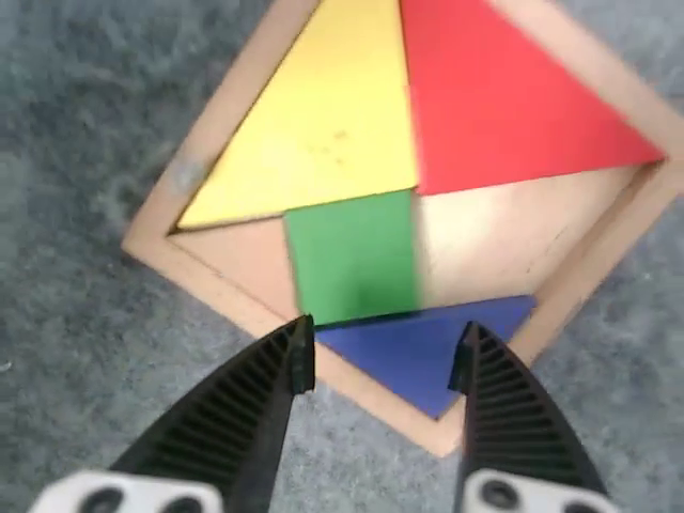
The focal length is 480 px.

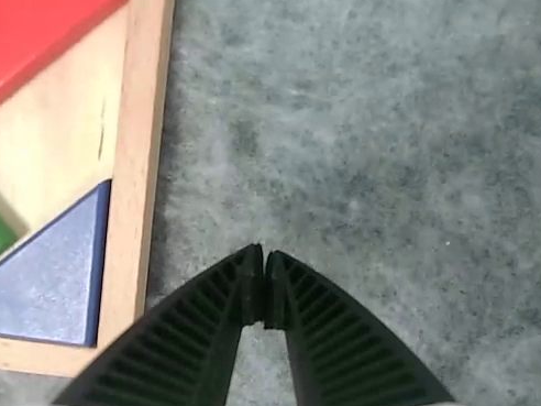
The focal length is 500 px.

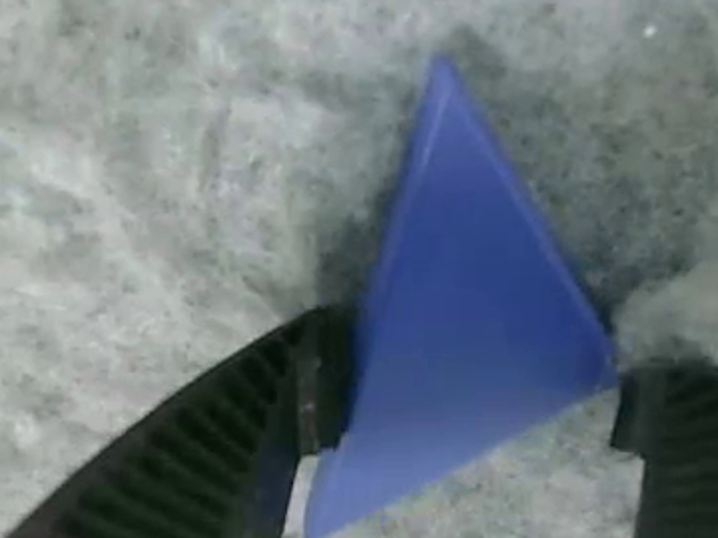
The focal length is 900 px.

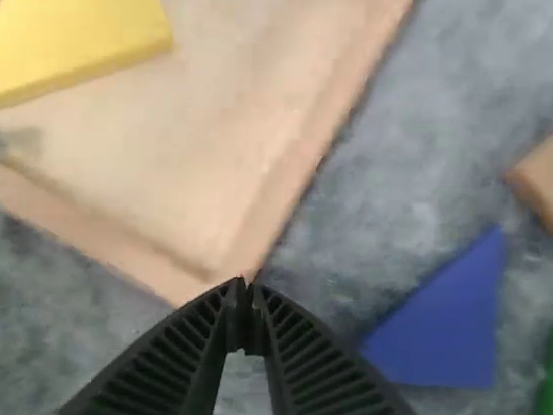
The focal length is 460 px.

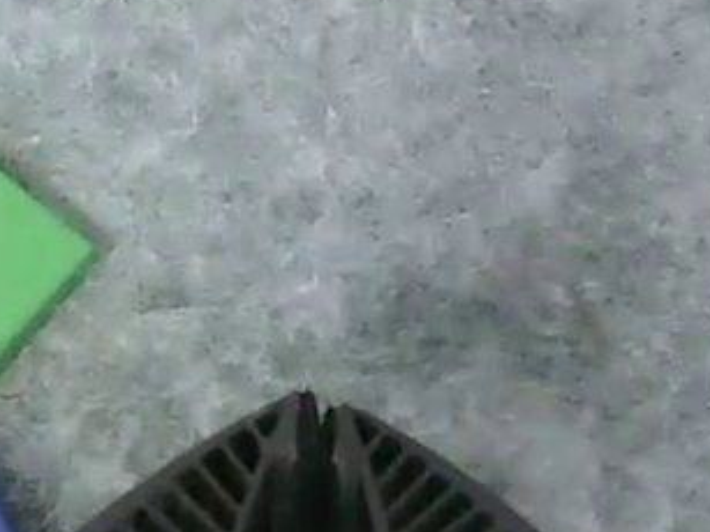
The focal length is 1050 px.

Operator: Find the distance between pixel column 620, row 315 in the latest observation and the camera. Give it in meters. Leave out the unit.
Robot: 0.21
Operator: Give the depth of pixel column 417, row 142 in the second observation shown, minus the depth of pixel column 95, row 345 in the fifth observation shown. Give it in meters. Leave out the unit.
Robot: -0.05
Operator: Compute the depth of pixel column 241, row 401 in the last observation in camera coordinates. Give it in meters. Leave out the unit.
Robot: 0.20
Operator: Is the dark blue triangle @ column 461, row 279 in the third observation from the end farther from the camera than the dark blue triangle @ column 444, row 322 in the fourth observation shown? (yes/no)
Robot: No
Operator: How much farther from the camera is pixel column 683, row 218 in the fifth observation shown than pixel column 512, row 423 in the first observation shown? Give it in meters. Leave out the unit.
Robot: 0.13
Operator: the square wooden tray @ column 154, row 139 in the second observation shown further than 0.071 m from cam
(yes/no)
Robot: Yes
